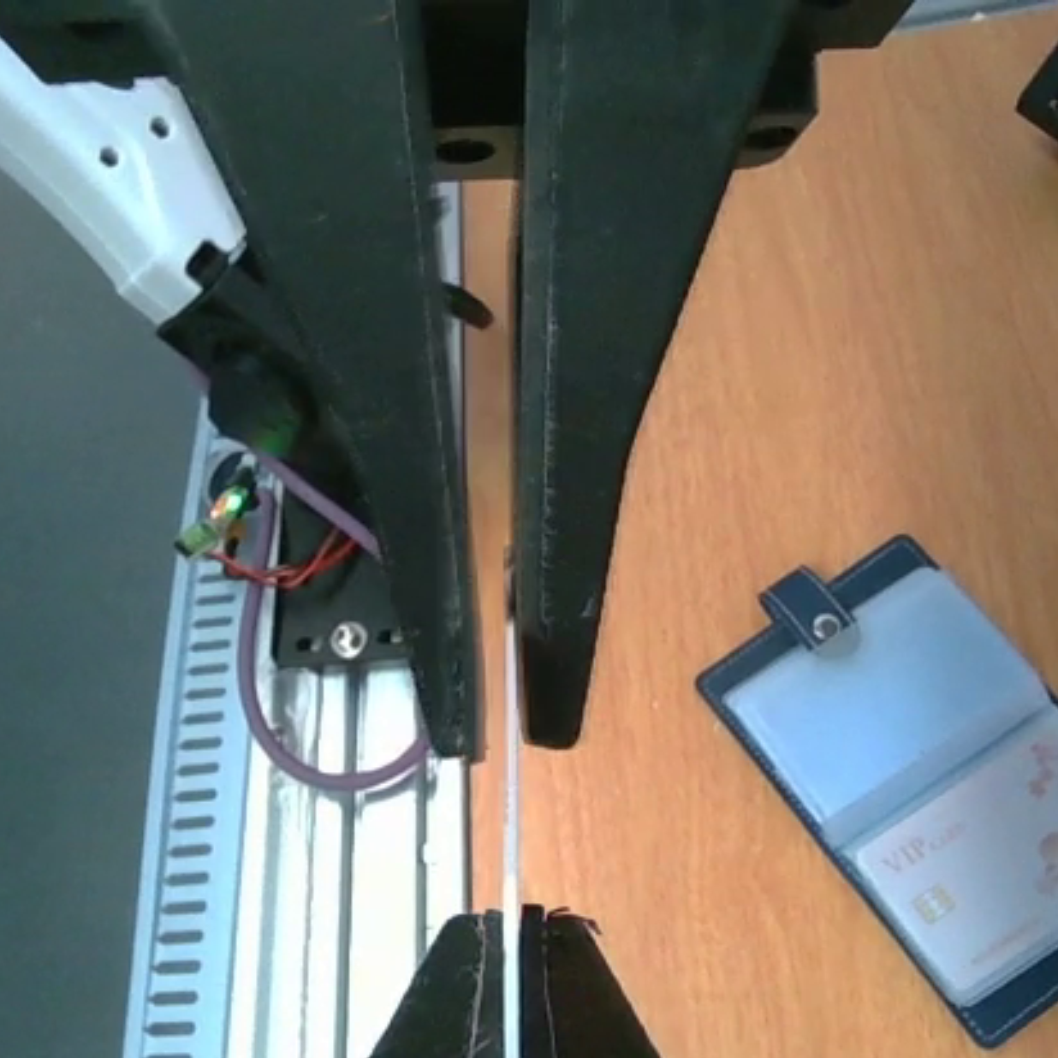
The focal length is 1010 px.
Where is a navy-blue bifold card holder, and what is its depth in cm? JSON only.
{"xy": [1007, 846], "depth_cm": 34.0}
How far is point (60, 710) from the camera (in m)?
0.438
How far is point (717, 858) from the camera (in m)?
0.364
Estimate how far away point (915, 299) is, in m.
0.449
